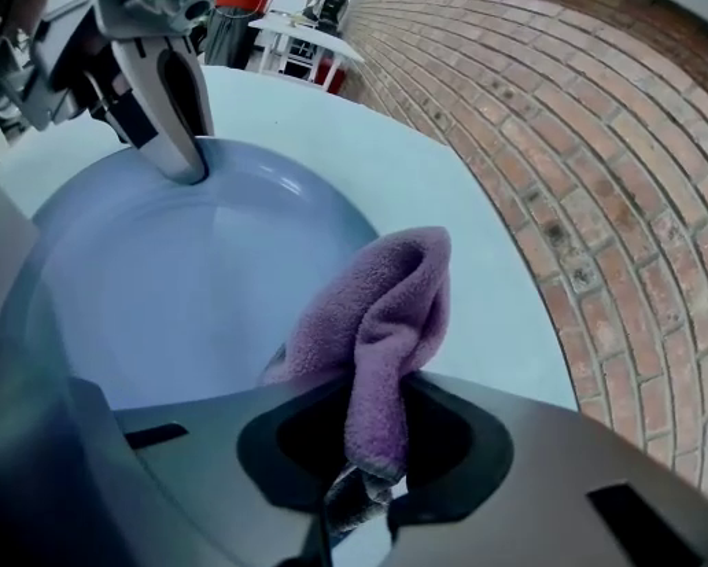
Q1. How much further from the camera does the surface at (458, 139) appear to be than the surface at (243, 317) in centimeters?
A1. 31.7 cm.

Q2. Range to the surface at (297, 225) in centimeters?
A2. 15.0 cm.

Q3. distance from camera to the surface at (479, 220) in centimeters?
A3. 31.8 cm.

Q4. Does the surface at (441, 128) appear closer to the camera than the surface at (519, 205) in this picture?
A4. No.

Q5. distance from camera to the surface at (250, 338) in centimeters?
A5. 11.7 cm.

